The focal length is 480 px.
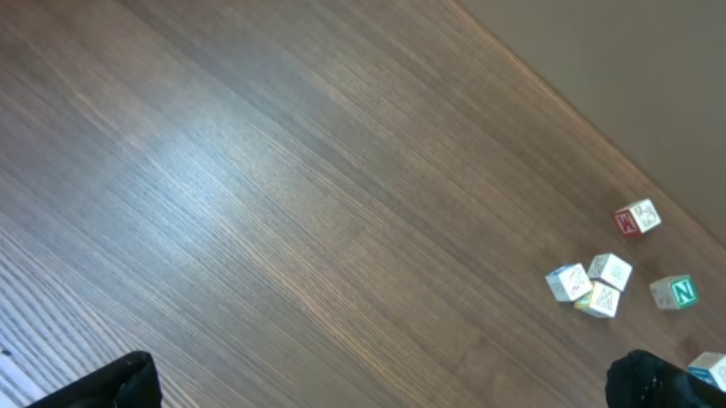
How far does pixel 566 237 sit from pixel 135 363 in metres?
0.51

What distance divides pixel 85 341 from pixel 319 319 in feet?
0.67

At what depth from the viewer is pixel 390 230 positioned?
1.612 feet

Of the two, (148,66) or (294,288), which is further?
(148,66)

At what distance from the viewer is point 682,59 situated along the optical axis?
44.2cm

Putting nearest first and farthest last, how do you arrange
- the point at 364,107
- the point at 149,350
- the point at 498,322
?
the point at 149,350
the point at 498,322
the point at 364,107

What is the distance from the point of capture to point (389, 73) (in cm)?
53.3

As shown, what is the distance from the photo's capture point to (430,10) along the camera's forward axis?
0.56 meters

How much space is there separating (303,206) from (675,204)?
44.7cm

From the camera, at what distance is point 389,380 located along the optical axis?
0.46 metres

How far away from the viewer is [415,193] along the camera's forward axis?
0.51 metres

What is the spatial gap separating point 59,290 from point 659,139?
631 millimetres

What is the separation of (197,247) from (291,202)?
0.10 meters

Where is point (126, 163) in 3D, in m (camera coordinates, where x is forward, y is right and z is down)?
(0.470, -0.227, -0.039)

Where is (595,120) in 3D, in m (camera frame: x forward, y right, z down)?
(0.558, 0.282, -0.101)

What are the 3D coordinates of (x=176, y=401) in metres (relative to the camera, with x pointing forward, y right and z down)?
(0.427, -0.165, 0.175)

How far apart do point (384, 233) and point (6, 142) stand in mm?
366

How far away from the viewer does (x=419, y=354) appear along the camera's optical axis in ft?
1.53

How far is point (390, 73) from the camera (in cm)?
53.3

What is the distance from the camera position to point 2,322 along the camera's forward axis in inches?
16.67

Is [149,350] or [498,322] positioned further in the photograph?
[498,322]

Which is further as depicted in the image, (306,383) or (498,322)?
(498,322)

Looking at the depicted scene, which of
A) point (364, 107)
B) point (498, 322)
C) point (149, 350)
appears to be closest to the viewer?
point (149, 350)
